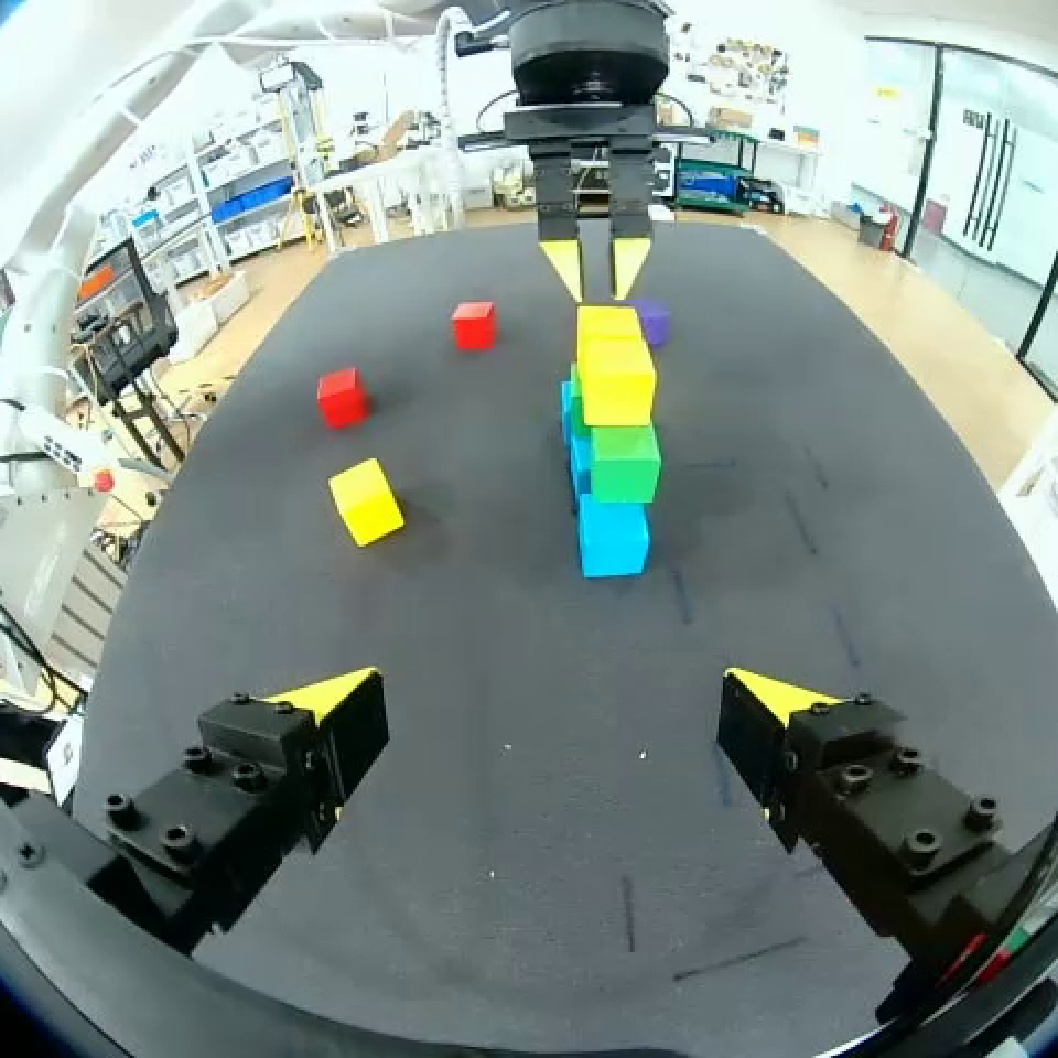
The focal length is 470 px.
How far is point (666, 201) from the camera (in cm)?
300.4
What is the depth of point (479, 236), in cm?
57.2
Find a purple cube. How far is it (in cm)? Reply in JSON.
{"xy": [655, 318], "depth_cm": 34.5}
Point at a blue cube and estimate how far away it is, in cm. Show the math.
Position in the image: (611, 527)
Endpoints: (580, 536), (649, 536)
Apparent span = 649 - 580 = 69 px
Physical span ≈ 3.1 cm
Depth = focal length × physical span / apparent span = 470 × 3.1 / 69 = 21.1 cm
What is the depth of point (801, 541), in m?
0.24
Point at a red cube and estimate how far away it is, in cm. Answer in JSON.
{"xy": [342, 397], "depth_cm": 29.6}
